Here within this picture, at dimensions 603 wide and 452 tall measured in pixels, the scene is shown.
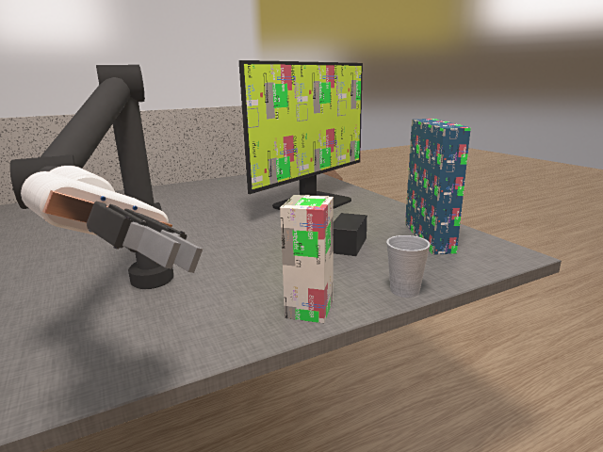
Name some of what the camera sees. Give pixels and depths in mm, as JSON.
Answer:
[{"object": "box", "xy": [436, 182], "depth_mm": 871}, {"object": "cup", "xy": [406, 264], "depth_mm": 709}, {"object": "monitor", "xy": [300, 122], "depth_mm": 1177}]

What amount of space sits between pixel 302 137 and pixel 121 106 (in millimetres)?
609

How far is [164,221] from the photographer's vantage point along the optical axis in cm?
45.5

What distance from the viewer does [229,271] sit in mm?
857

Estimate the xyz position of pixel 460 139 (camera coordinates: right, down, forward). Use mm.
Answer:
(320, -174, 831)

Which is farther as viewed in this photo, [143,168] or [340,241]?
[340,241]

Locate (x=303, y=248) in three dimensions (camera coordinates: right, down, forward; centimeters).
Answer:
(0.4, 3.4, 63.1)

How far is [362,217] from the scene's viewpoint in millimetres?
980

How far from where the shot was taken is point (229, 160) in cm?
169.5

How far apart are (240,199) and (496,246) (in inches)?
31.24

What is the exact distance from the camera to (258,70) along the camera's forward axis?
1.022 metres

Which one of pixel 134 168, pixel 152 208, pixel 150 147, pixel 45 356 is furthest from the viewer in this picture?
pixel 150 147

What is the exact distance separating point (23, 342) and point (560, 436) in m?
1.416

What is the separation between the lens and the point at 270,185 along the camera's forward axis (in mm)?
1139

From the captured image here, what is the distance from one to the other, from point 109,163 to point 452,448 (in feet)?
4.804

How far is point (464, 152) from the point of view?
0.840m

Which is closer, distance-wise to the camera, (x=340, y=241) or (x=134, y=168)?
(x=134, y=168)

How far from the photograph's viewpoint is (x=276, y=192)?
1.452m
